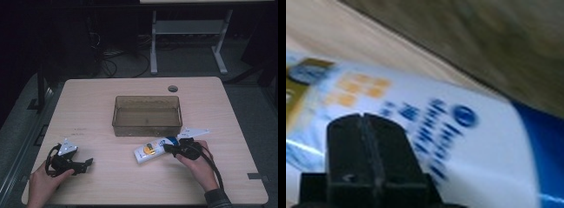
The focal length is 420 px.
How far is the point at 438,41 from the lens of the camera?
0.612 ft

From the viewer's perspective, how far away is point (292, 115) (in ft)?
0.44

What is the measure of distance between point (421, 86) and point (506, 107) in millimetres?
26

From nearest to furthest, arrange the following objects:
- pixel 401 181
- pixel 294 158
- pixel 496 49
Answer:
pixel 401 181 → pixel 294 158 → pixel 496 49

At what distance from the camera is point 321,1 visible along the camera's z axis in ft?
0.73

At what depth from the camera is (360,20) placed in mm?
214

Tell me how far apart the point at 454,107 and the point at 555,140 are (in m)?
0.03

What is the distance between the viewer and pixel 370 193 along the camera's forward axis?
7.4 centimetres

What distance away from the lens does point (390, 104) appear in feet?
0.44

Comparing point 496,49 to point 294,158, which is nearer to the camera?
point 294,158

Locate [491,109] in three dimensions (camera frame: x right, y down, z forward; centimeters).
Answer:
(1.8, 0.2, 13.2)

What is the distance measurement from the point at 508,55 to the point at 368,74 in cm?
5.1

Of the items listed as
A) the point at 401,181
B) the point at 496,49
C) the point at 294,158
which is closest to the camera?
the point at 401,181

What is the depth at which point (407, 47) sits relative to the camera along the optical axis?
202 mm

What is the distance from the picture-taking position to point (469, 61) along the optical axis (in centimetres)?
18.1

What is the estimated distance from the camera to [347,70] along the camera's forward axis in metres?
0.15

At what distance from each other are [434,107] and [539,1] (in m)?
0.04

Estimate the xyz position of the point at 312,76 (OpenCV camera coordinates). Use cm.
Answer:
(-3.9, -1.0, 14.5)

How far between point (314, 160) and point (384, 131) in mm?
34

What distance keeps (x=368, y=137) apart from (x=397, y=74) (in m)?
0.06

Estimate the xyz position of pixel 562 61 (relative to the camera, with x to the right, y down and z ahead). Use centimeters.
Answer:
(4.2, -1.3, 14.8)

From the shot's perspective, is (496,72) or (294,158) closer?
(294,158)

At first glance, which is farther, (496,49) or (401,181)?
(496,49)
